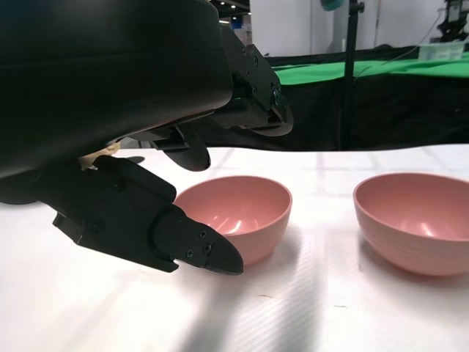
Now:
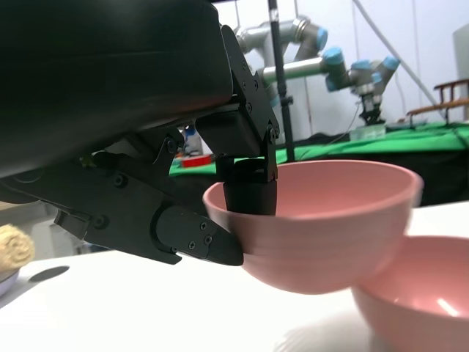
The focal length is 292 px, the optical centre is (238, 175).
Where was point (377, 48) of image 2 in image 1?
out of view
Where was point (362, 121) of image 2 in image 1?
[439, 33]
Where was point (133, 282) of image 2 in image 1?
[201, 177]
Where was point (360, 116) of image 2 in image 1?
[439, 27]
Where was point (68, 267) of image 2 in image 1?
[144, 158]
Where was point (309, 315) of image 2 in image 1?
[345, 221]
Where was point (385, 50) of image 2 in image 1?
out of view
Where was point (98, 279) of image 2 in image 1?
[171, 170]
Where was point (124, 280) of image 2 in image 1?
[193, 174]
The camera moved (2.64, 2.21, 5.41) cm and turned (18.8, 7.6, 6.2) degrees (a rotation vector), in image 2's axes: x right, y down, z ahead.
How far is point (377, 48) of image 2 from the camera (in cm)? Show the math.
In image 1: out of view, so can't triangulate
Depth ≈ 194.9 cm
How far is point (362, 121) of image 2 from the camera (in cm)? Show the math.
In image 1: (439, 33)
Lens distortion: small
Corrected for the turn = (439, 33) rotated by (-18.8, -7.6, -6.2) degrees = (362, 129)
Disparity in y = 129 - 121 = 8 px, too small to triangulate
Depth ≈ 137.0 cm
